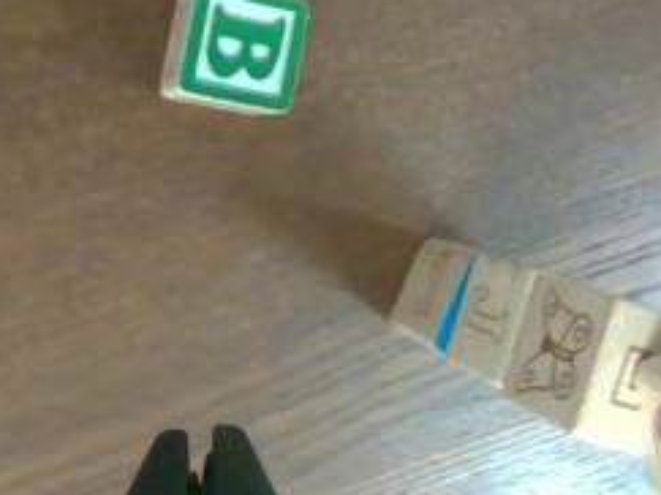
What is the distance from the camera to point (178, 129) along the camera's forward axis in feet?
0.816

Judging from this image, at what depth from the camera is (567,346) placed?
0.204 meters

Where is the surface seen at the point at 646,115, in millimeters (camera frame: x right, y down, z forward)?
(101, -44, 299)

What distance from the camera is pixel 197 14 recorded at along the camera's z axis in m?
0.216

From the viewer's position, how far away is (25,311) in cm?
24.1

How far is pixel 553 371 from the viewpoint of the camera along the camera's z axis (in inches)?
8.13

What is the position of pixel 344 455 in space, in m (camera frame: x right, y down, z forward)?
(0.003, 0.062, 0.278)

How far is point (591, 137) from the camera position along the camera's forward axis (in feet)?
0.962

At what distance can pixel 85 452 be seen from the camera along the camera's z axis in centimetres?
25.2

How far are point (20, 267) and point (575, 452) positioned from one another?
0.611 feet

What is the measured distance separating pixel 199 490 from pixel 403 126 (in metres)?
0.204

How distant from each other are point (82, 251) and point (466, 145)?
0.121 meters

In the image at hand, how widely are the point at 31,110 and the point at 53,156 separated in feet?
0.047

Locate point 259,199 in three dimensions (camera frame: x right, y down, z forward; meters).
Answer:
(-0.022, -0.014, 0.259)

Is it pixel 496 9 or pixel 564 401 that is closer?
pixel 564 401

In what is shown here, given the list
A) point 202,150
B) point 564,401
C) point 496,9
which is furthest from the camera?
point 496,9

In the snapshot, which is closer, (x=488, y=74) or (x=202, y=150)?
(x=202, y=150)

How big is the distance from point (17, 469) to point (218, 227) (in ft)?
0.291

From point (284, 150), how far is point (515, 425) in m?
0.116

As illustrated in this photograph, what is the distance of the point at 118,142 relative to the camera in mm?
243

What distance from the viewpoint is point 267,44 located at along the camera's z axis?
0.222 m

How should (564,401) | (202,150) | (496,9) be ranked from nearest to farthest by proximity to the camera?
1. (564,401)
2. (202,150)
3. (496,9)
